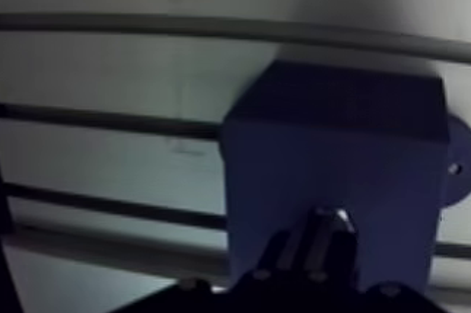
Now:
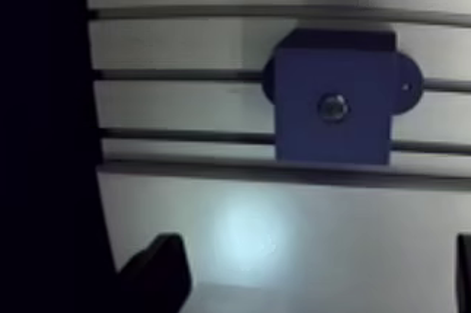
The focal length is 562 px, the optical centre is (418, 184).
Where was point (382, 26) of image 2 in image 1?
[420, 67]
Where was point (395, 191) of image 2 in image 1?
out of view
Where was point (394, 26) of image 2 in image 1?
[438, 68]
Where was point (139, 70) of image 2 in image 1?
[51, 106]
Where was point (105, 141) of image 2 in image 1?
[13, 201]
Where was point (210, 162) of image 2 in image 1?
[152, 246]
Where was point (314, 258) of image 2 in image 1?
out of view
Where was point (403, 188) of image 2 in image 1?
hidden
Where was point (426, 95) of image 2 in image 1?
out of view
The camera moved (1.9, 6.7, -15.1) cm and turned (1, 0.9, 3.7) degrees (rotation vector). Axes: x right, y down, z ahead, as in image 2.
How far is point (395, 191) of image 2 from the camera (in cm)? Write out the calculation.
In image 1: out of view, so can't triangulate
Estimated depth ≈ 43.4 cm
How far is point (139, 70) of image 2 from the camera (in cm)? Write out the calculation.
In image 1: (51, 106)
Lens distortion: too large to triangulate
Estimated depth ≈ 39.9 cm
